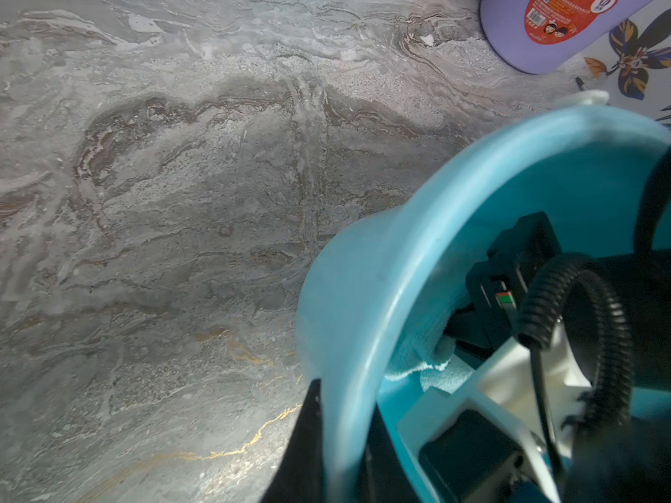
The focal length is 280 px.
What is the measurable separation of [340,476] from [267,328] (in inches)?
7.80

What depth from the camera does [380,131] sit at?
0.311 meters

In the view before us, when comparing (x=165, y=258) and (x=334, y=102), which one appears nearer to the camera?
(x=165, y=258)

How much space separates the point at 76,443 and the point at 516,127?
1.067 ft

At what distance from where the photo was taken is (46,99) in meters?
0.229

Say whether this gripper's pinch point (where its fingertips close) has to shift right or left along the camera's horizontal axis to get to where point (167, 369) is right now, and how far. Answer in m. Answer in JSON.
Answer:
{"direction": "left", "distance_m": 0.137}

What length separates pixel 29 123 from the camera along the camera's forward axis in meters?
0.227

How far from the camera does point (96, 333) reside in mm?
228

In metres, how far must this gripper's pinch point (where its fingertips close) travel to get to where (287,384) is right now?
0.170

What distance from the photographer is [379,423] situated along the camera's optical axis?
0.075 metres

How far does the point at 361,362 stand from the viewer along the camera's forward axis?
0.224 ft

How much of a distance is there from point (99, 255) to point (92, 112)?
114 mm

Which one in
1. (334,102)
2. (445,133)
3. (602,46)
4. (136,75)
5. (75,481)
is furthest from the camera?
(602,46)

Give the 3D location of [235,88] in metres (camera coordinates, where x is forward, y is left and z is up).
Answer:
(0.273, 0.097, 0.150)

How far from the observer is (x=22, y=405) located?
0.707 ft

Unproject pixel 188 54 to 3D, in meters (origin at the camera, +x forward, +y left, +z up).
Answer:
(0.258, 0.135, 0.171)

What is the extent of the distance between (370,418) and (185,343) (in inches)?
8.47

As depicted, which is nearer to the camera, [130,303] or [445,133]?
[130,303]

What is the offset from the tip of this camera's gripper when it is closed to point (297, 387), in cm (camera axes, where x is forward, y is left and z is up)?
(15.3, 3.6, -6.3)

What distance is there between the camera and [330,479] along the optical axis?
66mm

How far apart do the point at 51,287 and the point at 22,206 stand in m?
0.064

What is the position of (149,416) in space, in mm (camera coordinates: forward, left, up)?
(228, 143, -119)

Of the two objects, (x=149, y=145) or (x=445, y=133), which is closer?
(x=149, y=145)

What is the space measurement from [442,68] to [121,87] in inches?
13.56

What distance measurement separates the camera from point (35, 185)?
227 millimetres

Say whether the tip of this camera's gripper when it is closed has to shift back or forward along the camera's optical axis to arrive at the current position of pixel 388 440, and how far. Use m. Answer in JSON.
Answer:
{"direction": "back", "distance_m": 0.026}

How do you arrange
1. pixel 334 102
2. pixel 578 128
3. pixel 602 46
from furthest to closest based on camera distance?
pixel 602 46, pixel 334 102, pixel 578 128
